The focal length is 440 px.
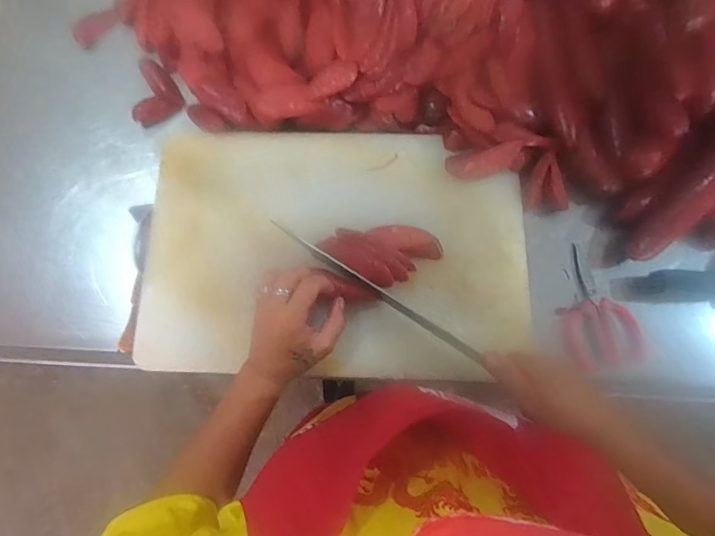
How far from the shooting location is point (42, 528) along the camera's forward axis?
4.112 ft

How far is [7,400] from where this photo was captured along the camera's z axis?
127.0 centimetres

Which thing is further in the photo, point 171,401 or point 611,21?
point 171,401

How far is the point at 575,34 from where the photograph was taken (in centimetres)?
55.1

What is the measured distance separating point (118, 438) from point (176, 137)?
3.954ft

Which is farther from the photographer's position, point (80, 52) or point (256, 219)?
point (80, 52)

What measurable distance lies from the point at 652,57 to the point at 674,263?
23.8 centimetres

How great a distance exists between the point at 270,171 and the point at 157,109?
0.614 ft

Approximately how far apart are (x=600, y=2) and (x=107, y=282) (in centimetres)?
65.6

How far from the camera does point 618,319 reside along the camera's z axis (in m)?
0.551

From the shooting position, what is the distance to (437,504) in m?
0.248

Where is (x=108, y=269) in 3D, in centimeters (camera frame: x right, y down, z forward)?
(-31.7, 0.2, 53.5)

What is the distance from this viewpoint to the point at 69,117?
580 mm

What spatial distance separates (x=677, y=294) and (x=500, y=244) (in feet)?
0.740

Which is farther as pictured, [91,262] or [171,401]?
[171,401]

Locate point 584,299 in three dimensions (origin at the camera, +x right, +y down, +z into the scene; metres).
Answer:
(0.270, 0.037, 0.548)

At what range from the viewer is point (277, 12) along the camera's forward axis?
0.517 metres

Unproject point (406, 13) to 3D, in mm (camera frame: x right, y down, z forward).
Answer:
(54, -291, 507)

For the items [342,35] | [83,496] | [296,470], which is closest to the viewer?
[296,470]

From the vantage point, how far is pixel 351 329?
493 millimetres

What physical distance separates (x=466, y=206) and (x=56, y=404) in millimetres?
1405

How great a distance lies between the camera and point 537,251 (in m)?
0.552

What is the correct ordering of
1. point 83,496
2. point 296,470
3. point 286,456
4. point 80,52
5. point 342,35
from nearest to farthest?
point 296,470 < point 286,456 < point 342,35 < point 80,52 < point 83,496
